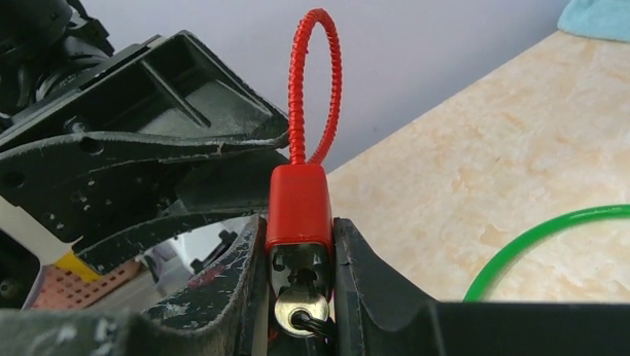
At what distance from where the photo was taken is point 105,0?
26.01 inches

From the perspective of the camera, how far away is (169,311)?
74 mm

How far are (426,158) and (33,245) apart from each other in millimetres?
577

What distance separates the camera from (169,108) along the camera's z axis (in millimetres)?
186

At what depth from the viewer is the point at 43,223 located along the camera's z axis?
19.7 cm

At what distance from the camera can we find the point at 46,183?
17.9 centimetres

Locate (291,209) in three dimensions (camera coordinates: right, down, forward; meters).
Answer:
(-0.006, 0.009, 0.125)

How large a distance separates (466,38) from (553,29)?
173mm

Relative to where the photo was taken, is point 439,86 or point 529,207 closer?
point 529,207

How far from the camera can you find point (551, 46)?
732 millimetres

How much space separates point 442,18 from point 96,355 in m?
0.817

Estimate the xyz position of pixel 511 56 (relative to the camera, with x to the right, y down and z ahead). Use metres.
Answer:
(0.366, -0.227, 0.814)

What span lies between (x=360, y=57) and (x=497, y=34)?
0.257m

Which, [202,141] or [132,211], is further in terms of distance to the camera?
[132,211]

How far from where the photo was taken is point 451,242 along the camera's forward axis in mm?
550

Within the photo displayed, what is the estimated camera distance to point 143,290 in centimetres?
87.3

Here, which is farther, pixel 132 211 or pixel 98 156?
pixel 132 211
